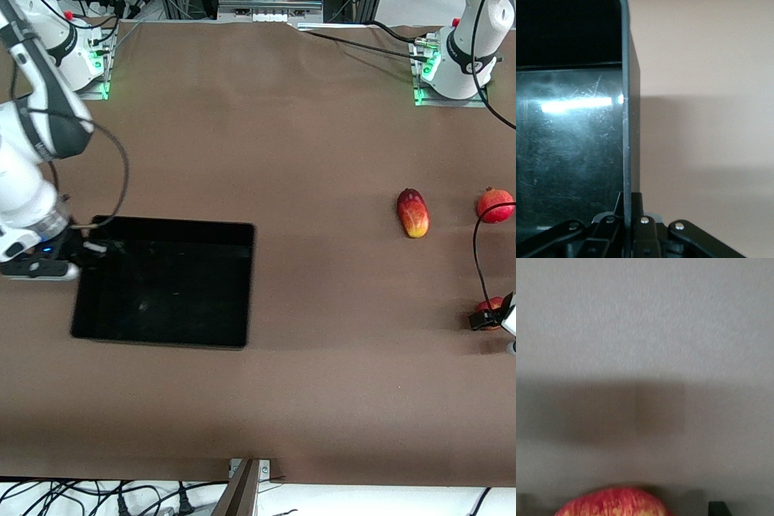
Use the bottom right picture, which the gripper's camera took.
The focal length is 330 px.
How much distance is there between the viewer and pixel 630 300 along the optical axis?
0.153 meters

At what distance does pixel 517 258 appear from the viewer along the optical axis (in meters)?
0.150

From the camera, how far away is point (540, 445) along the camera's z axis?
157 mm

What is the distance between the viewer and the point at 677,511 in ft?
0.531

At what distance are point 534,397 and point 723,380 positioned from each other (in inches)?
3.53

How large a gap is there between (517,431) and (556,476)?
0.094ft

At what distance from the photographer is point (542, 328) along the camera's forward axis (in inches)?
6.02

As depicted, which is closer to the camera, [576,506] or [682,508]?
[576,506]

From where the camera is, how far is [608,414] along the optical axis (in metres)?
0.157

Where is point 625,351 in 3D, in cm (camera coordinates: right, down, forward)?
(-0.9, -1.7, 15.5)

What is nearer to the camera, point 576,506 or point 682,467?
point 576,506

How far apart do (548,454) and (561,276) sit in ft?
0.275

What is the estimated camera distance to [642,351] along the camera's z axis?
15.5 centimetres

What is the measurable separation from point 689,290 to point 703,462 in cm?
8.2

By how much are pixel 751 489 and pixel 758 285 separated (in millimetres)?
97

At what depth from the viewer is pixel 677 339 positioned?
6.13 inches

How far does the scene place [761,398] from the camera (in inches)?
6.26

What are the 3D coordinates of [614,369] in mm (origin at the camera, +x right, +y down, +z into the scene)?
(-14, -8, 155)

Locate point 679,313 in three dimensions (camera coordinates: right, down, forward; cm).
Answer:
(1.6, -3.4, 15.5)

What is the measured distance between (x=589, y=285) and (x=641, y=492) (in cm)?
9.7

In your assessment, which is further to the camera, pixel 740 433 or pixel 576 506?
pixel 740 433
